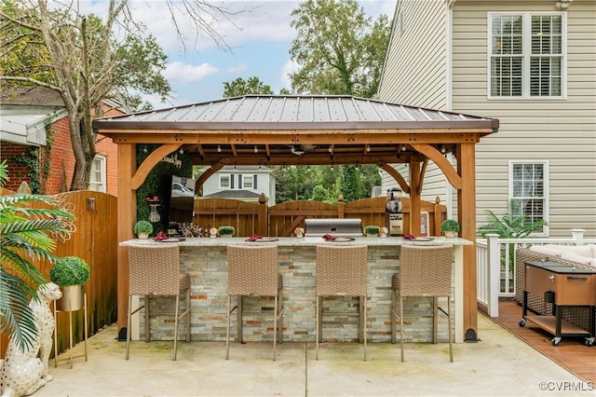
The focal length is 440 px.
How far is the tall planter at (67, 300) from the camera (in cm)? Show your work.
Edge pixels: (54, 303), (84, 303)
Physical span: about 27.9 cm
Apparent span = 84 - 54 = 30 px
Depth = focal length * physical span / apparent span = 440 * 27.9 / 30 = 409.2 cm
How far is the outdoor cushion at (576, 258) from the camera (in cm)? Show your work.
Edge pixels: (560, 255), (595, 263)
Physical span: about 43.7 cm
Apparent span = sqrt((595 - 560)^2 + (263 - 255)^2) = 36 px
Depth = focal length * physical span / apparent span = 440 * 43.7 / 36 = 534.1 cm
